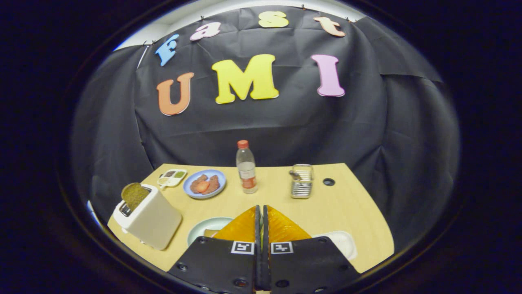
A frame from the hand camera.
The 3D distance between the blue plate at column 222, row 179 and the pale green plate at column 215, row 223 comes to 27 centimetres.
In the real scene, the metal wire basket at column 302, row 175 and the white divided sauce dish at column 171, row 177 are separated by 66 centimetres, point to point.
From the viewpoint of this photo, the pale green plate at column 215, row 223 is 32 centimetres away.
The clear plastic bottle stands 23 centimetres high.
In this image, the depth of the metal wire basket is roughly 49 centimetres.
